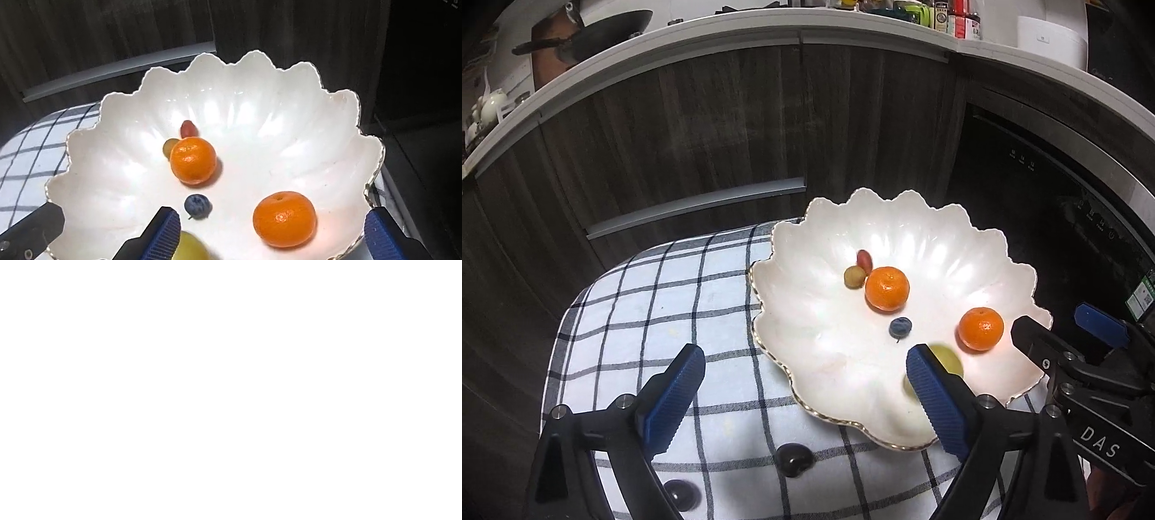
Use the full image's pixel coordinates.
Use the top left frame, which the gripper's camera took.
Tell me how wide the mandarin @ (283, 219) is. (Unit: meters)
approx. 0.046 m
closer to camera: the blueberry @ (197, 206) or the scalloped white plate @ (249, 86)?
the blueberry
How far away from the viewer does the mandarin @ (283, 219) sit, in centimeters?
approx. 19.1 cm
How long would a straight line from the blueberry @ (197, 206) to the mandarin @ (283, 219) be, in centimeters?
approx. 8.3 cm
